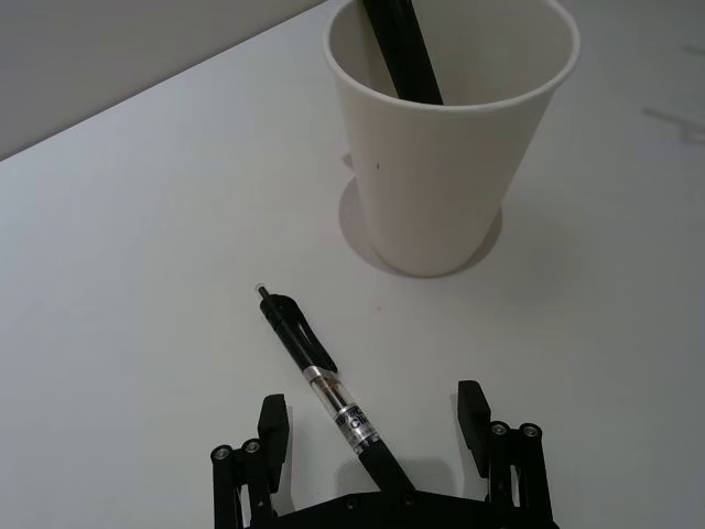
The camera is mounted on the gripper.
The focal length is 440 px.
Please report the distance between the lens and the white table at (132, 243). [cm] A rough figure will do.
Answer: 24 cm
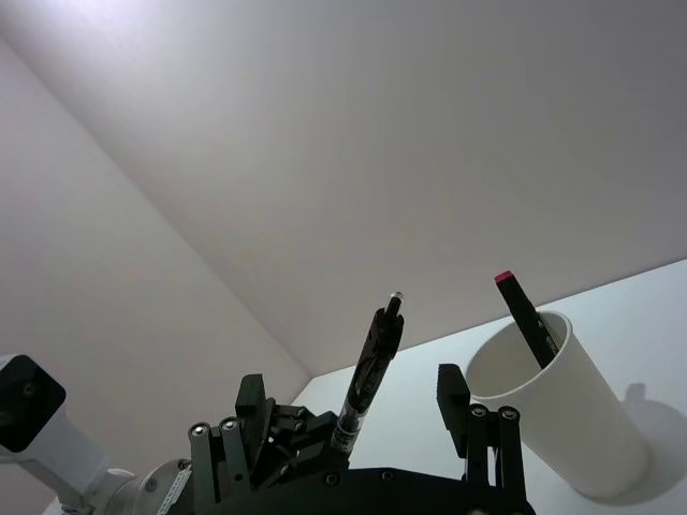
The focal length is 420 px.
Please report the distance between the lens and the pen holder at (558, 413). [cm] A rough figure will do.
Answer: 27 cm
